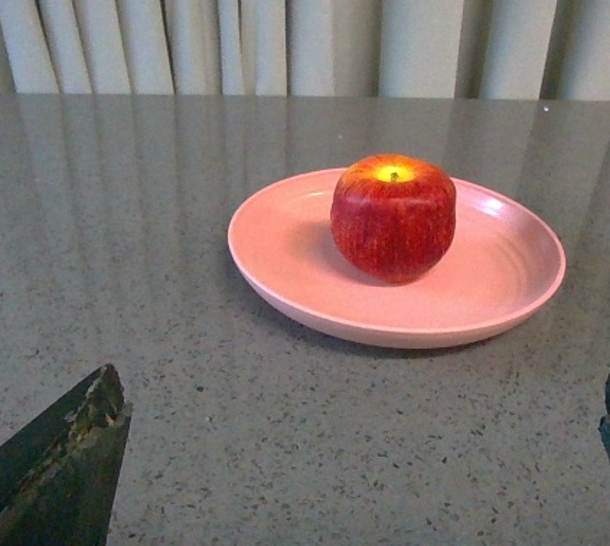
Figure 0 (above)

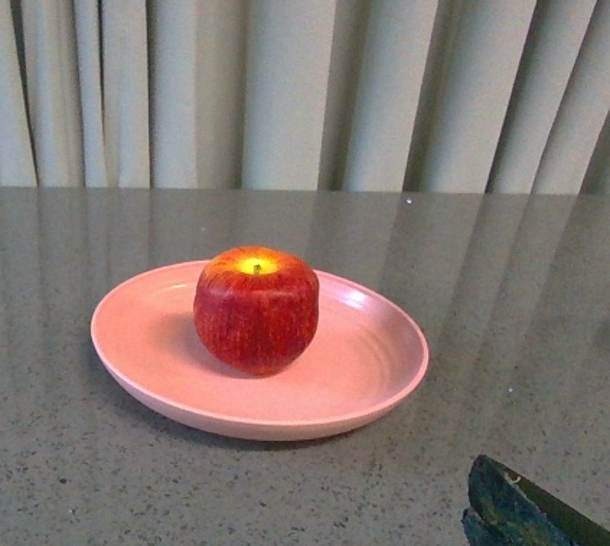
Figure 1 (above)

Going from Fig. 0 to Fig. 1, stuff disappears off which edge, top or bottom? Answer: bottom
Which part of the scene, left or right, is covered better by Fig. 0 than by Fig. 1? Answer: left
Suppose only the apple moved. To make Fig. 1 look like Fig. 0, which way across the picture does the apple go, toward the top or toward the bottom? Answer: toward the top
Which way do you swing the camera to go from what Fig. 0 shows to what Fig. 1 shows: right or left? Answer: right
